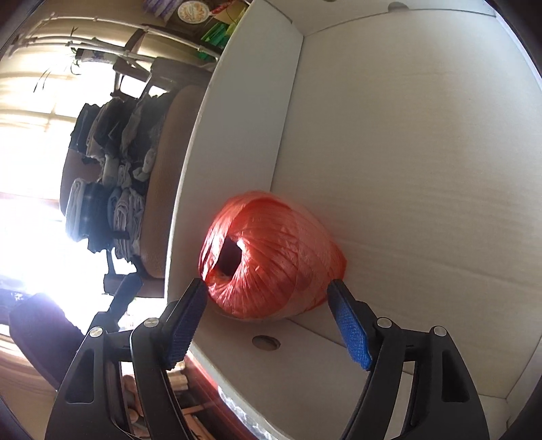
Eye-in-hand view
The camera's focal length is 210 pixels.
How far away from the viewer does the spot at <92, 233> sit (centimetres)?
Answer: 57.0 centimeters
What is the true 3D distance from the spot at <281, 80> to the spot at <92, 233> (centimetres)?
Answer: 78.4 centimeters
is the spot at <221, 319> further away than 8 centimeters from cam
Answer: yes
Not the pixel distance, the real one: how far is the spot at <221, 319> from the spot at <382, 89> (centimetres)?
Answer: 23.6 centimeters
farther from camera: the spot at <382, 89> than the spot at <281, 80>?
Answer: no
